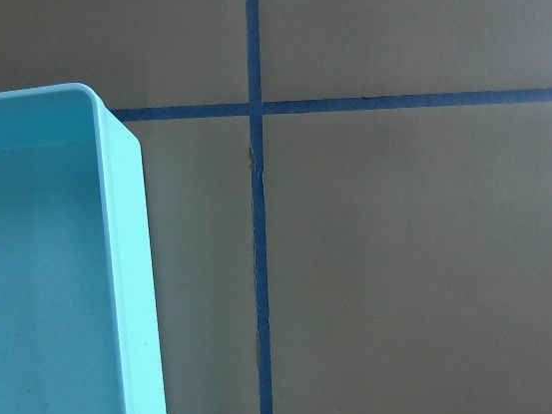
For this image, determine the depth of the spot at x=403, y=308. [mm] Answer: 362 mm
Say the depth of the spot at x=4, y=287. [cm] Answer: 36.8 cm
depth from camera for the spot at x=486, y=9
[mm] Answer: 369 mm
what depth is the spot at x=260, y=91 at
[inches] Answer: 14.7 in
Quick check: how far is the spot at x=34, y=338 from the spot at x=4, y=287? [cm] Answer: 4.7 cm
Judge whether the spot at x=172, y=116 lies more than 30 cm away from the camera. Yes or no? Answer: yes
